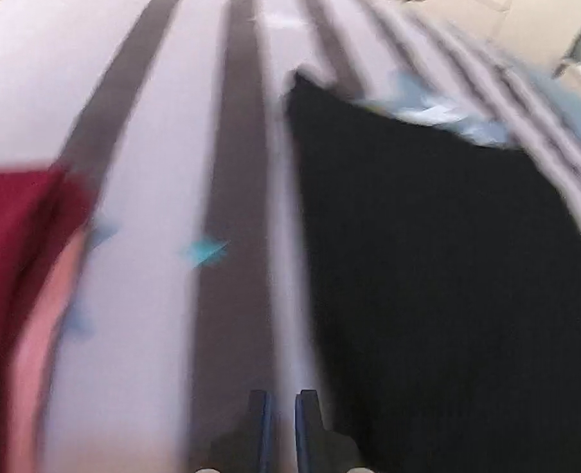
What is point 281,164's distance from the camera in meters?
0.19

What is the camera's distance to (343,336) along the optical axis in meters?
0.14

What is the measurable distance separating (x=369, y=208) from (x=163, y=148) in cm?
10.1

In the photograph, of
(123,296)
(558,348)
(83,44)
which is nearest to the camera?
(123,296)

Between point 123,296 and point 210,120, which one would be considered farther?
point 210,120

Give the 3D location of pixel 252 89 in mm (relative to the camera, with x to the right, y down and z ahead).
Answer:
(-22, -90, 229)

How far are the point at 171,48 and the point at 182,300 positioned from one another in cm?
18.9

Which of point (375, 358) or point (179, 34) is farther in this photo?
point (179, 34)

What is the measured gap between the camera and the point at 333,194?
0.603ft

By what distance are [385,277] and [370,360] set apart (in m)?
0.04

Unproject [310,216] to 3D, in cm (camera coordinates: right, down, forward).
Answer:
(0.9, -0.9, 17.3)

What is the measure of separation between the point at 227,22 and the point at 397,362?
28.2 centimetres

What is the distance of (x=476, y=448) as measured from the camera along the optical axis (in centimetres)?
12.4

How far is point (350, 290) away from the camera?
5.89 inches

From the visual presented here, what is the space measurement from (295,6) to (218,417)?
0.38 m

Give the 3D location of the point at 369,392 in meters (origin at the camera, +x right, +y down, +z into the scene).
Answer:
(0.028, 0.053, 0.127)

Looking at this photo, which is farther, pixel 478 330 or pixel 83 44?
pixel 83 44

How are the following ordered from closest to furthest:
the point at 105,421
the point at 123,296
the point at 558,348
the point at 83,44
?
the point at 105,421 < the point at 123,296 < the point at 558,348 < the point at 83,44

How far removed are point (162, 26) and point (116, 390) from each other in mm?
263

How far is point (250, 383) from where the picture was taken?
0.398 ft

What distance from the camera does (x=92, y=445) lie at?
9.6 cm

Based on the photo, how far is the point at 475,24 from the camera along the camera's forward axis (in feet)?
3.56

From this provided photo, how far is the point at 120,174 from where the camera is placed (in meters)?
0.16
